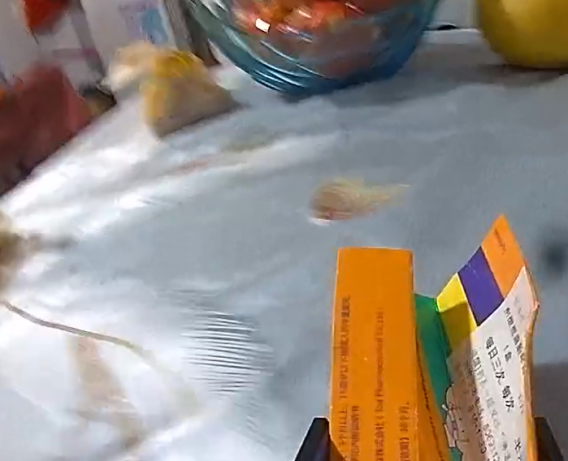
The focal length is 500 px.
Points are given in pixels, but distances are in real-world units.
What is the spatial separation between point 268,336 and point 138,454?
0.241 ft

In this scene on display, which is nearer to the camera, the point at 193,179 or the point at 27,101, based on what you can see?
the point at 193,179

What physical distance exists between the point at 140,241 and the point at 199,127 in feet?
0.649

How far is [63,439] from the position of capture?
0.650 feet

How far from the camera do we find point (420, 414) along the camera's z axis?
0.104m

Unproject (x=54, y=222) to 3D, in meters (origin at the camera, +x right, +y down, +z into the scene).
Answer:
(-0.209, -0.014, 0.418)

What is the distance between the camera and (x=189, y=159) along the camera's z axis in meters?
0.414

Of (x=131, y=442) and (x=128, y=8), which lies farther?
(x=128, y=8)

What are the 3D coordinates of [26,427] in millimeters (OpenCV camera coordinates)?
(-136, 87, 213)

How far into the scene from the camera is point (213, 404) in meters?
0.185

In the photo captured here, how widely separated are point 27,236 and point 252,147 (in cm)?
22.7

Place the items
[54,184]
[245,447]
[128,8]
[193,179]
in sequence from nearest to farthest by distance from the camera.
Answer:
[245,447] → [193,179] → [54,184] → [128,8]

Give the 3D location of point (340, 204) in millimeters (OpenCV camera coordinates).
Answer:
(31, -14, 276)

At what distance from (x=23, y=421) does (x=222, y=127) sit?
0.311 m

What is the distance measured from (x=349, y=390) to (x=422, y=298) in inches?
1.69

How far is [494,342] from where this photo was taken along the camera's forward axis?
0.107m

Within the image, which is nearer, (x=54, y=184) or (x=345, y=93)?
(x=345, y=93)

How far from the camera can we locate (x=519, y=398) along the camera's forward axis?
3.61 inches

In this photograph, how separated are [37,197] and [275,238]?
370 mm

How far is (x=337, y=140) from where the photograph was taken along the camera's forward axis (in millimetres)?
350

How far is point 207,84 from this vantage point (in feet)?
1.625

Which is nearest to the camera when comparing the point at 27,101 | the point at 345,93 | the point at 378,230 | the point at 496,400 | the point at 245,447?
the point at 496,400

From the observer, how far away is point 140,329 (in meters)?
0.242
